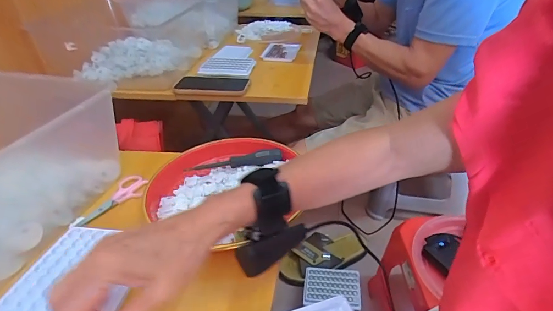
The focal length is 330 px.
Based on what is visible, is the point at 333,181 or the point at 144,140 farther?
the point at 144,140

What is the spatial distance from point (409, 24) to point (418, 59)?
0.382 feet

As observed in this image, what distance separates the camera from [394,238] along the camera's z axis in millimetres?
745

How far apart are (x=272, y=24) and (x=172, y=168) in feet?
2.557

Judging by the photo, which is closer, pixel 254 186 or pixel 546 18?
pixel 546 18

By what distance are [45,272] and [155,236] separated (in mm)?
182

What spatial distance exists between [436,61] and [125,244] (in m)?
0.703

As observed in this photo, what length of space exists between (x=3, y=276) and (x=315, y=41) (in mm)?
917

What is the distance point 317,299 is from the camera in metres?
0.759

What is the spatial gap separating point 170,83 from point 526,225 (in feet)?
2.451

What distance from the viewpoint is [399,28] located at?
2.623 feet

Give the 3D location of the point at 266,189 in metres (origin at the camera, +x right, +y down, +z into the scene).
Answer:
(-0.009, 0.031, 0.307)

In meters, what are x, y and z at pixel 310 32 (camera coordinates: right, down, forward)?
(0.118, -0.425, 1.130)

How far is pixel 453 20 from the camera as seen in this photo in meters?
0.647

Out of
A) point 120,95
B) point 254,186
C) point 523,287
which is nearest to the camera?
point 523,287

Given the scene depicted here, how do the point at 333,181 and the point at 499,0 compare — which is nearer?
the point at 333,181

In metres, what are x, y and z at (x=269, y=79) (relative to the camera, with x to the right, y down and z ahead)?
(-0.016, -0.187, 0.817)

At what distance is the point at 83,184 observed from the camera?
50.8 cm

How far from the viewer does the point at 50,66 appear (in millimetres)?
757

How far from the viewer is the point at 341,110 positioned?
112.6 centimetres

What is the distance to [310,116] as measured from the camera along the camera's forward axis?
116.5cm

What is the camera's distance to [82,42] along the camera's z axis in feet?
2.705

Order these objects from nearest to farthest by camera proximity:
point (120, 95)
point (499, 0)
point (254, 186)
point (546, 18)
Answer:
1. point (546, 18)
2. point (254, 186)
3. point (499, 0)
4. point (120, 95)
